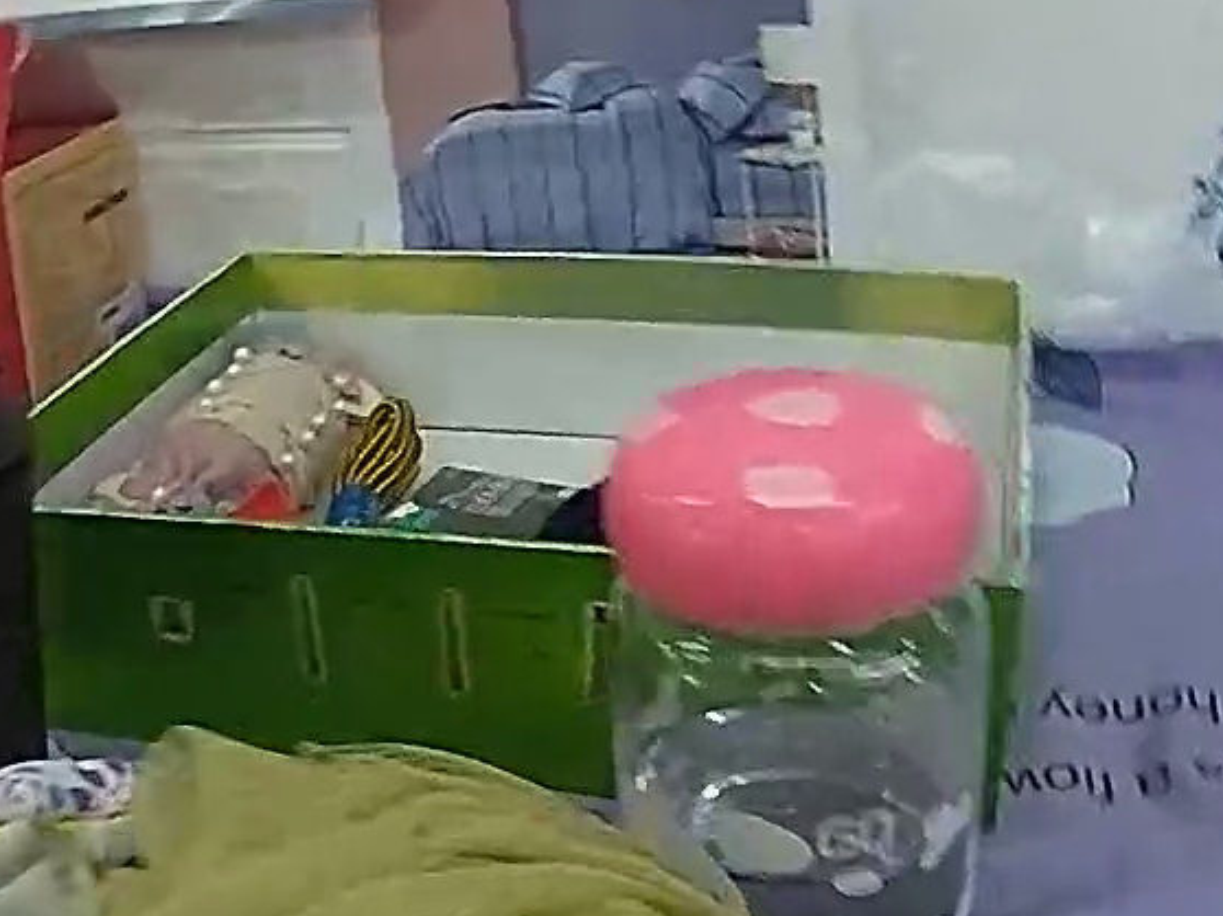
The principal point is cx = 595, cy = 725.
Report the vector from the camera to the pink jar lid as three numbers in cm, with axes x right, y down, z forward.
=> (2.4, -2.4, 26.2)
